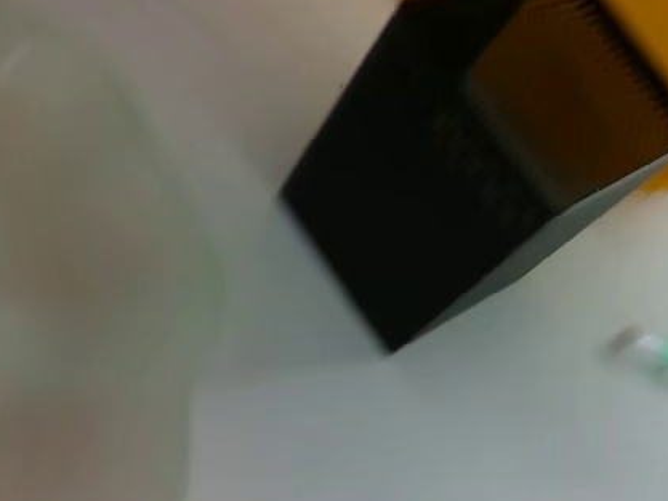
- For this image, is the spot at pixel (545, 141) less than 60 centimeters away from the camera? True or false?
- true
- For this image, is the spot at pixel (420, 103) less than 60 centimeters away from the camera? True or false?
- true
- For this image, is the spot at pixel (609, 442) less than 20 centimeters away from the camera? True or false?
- false
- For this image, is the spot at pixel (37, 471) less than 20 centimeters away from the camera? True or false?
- false
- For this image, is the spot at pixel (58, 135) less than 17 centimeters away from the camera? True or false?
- false
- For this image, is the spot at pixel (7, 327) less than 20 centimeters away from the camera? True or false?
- false
